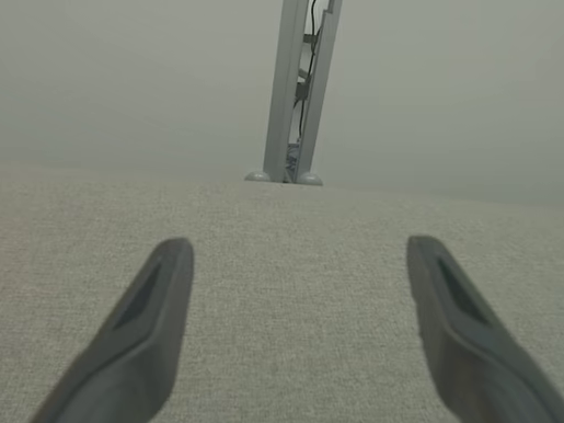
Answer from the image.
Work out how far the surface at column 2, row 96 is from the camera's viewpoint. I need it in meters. approximately 0.693 m
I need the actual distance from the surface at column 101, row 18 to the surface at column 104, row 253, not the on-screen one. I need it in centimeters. approximately 42.7 cm
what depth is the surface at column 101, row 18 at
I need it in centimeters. approximately 65.2 cm
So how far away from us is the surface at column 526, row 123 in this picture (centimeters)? approximately 76.7 cm
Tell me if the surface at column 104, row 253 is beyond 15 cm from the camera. yes
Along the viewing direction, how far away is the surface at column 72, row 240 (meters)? approximately 0.340 m
